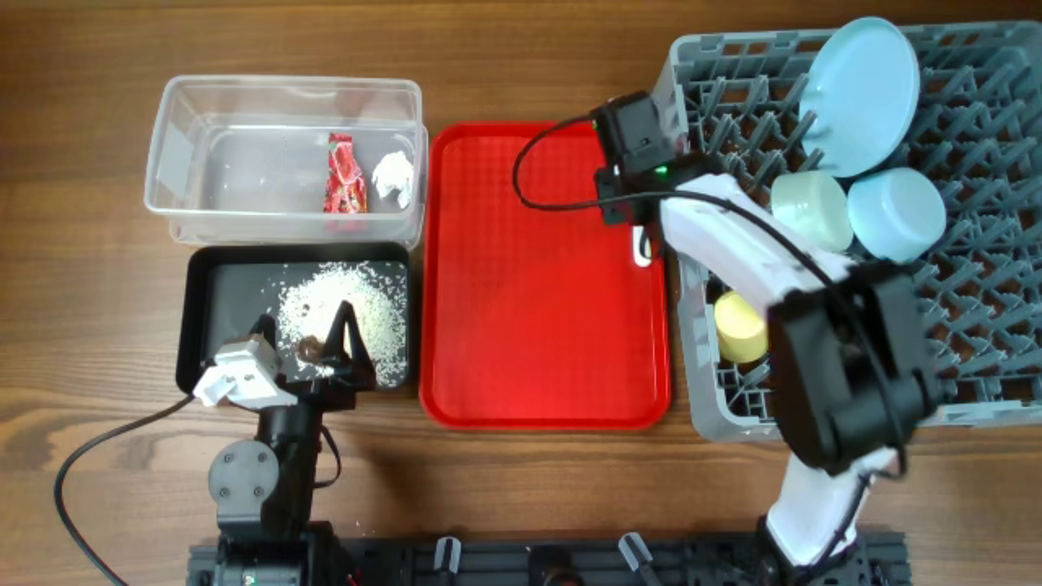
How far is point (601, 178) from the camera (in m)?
0.84
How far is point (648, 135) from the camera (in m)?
0.71
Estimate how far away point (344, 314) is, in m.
0.72
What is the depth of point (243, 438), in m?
0.60
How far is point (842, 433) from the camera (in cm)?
49.2
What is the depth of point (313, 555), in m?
0.64
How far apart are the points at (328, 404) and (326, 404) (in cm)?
0.2
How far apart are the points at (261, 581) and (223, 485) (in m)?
0.10
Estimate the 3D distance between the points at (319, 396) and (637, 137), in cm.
38.5
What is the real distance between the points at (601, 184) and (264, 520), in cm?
49.5
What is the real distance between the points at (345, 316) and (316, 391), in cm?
8.6
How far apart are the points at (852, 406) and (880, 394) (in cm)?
2.1
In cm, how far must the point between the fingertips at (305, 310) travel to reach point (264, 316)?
4.7
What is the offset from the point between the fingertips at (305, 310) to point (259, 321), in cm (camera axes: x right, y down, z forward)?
-4.7, 1.2, 0.2
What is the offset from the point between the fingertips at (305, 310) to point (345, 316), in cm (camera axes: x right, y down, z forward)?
4.8, 0.6, -3.0
